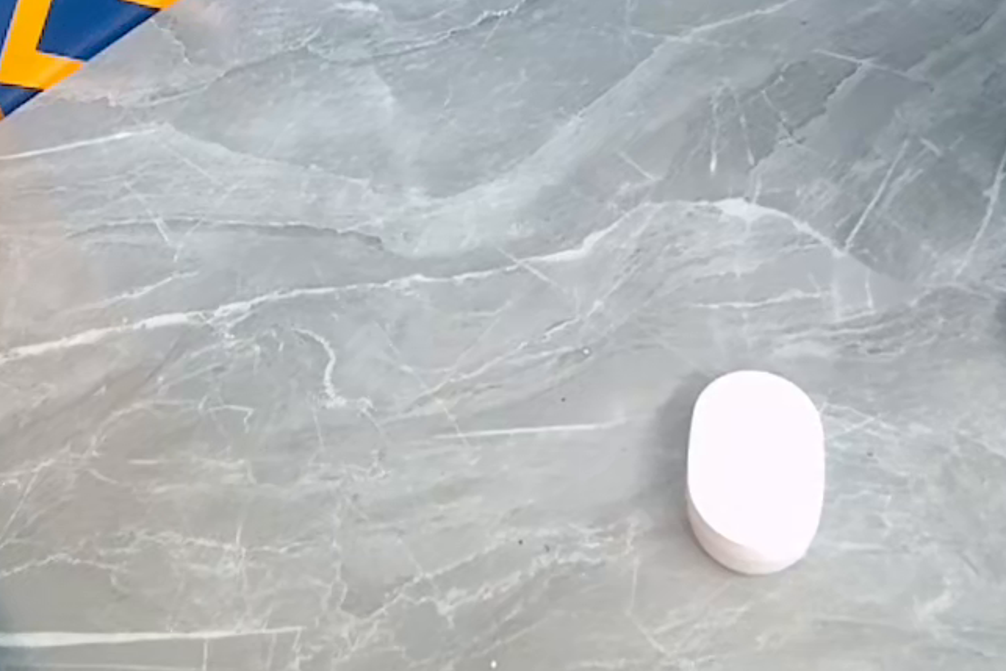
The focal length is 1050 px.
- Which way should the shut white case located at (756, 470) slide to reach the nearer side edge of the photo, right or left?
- right
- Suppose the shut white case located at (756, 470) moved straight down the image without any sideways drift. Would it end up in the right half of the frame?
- yes
